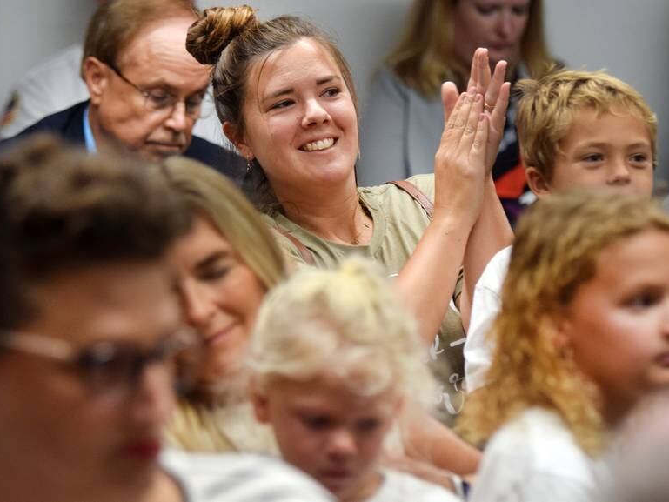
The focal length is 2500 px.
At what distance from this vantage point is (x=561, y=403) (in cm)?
375

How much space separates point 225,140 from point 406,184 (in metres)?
0.53

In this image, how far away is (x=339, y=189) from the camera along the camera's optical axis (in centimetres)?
585

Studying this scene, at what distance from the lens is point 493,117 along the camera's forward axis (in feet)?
18.9

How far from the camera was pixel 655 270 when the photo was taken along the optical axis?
12.5ft

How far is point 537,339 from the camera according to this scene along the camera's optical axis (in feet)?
12.9

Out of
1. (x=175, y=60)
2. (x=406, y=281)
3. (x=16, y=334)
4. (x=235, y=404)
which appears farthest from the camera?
(x=175, y=60)

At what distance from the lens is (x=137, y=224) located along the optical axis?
2.80m

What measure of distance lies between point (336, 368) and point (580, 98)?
8.60 ft

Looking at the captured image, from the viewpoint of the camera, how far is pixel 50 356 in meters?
2.72

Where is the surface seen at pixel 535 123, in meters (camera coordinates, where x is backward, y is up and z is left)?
(-6.08, 0.31, -0.49)

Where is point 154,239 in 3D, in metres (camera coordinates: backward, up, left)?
(-2.83, 0.01, 0.20)

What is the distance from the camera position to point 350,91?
19.9 feet

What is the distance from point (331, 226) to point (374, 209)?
23cm

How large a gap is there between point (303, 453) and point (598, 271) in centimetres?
60

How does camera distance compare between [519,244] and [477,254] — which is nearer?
[519,244]

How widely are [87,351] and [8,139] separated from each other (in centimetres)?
448

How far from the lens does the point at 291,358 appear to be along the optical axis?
3523 millimetres

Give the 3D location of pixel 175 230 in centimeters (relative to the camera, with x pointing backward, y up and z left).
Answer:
(-290, 2, 18)

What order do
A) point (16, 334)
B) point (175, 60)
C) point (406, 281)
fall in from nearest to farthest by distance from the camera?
point (16, 334)
point (406, 281)
point (175, 60)

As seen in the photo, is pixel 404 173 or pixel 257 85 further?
pixel 404 173

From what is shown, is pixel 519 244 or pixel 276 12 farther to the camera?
pixel 276 12

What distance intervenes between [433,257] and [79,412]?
2688 mm
